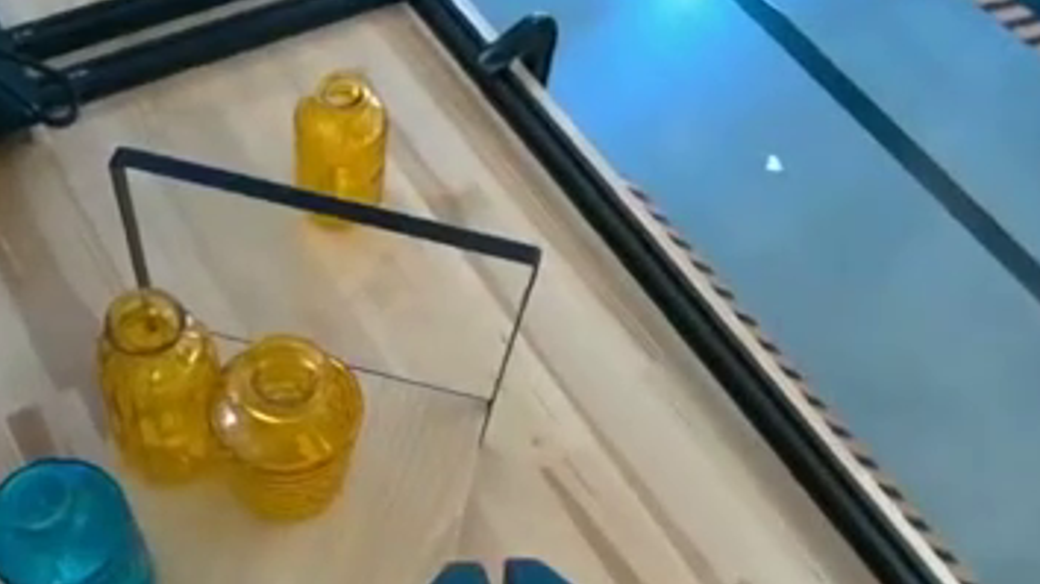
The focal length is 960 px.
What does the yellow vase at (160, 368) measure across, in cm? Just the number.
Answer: 5.2
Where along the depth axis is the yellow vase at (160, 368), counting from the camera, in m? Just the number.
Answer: 0.429
